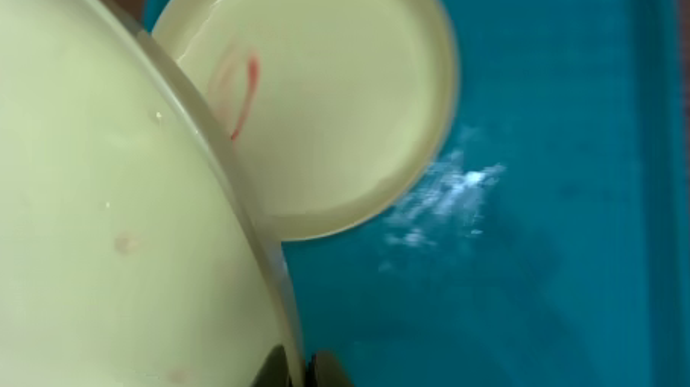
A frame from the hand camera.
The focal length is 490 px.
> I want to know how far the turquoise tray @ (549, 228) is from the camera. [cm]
28 centimetres or so.
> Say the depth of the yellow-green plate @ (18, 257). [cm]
Around 11 centimetres.
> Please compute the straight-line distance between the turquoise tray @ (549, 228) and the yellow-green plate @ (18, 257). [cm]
25 centimetres
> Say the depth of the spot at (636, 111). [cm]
Depth: 28 centimetres.
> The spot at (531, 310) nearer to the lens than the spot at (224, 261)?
No
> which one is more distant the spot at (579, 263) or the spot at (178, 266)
The spot at (579, 263) is farther.
